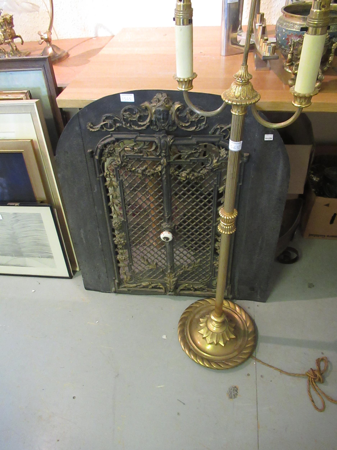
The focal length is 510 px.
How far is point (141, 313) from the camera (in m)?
1.690
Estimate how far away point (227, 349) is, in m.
1.555
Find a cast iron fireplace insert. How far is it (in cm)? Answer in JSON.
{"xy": [167, 195], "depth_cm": 150.2}
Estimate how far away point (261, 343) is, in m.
1.591
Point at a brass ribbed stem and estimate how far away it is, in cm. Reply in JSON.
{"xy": [228, 204], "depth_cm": 129.2}
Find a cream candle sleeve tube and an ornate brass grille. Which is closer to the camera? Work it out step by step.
Cream candle sleeve tube: at (309, 63), depth ≈ 102.4 cm
Ornate brass grille: at (163, 197), depth ≈ 151.1 cm
Depths: 102.4 < 151.1
Answer: cream candle sleeve tube
